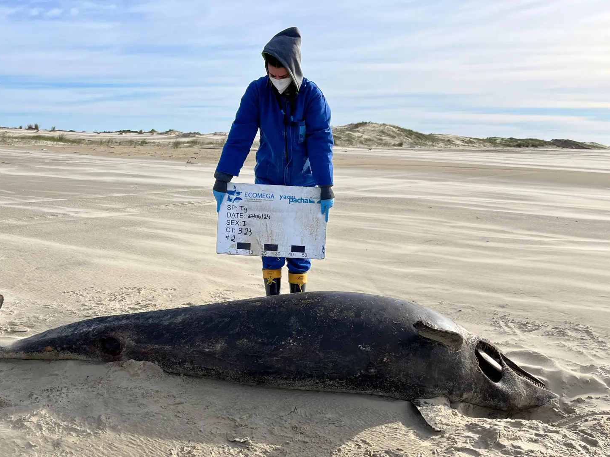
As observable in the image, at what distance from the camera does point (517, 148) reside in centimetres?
5087

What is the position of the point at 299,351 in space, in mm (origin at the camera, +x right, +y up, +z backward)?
(-31, -701, -3307)

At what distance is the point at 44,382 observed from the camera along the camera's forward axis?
10.8ft

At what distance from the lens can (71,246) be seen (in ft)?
21.2

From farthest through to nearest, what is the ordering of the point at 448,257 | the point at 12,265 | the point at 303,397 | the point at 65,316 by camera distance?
the point at 448,257, the point at 12,265, the point at 65,316, the point at 303,397

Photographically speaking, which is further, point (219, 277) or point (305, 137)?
point (219, 277)

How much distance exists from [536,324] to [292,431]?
2.52 metres

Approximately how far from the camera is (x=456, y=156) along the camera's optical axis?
3136 centimetres

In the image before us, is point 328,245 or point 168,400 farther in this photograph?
point 328,245

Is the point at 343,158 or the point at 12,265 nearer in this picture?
the point at 12,265

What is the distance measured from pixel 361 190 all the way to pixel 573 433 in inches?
389

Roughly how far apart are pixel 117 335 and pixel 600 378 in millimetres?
3035

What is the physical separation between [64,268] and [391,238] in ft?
13.3

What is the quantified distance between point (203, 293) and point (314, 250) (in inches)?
48.5

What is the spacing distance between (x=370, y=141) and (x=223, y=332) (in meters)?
44.6

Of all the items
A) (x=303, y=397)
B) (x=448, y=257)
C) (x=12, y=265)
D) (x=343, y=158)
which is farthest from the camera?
(x=343, y=158)

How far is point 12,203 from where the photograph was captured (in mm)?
9203

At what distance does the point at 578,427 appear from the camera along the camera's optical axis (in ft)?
10.4

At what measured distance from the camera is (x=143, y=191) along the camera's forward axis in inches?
444

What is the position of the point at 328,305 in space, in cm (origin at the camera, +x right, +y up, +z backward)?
(14, -46, -347)

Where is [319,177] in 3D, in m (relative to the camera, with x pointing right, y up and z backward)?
(0.10, 0.38, -4.33)

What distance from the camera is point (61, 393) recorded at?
317 cm

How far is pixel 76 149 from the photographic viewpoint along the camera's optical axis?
2490cm
